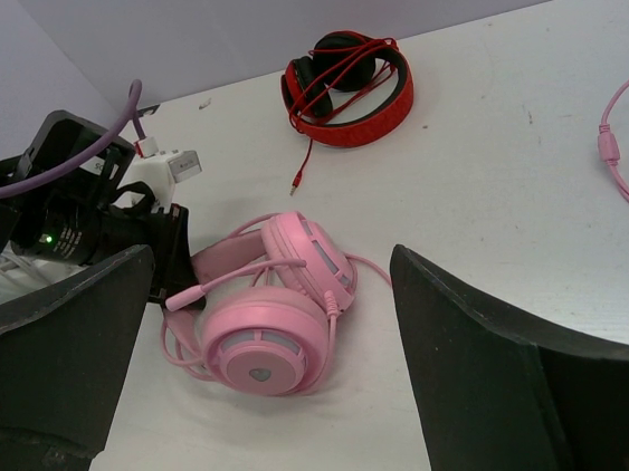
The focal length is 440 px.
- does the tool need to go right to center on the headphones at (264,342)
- nope
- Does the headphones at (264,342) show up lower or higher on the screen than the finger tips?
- lower
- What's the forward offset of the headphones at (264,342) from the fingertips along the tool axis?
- ~4.7 centimetres
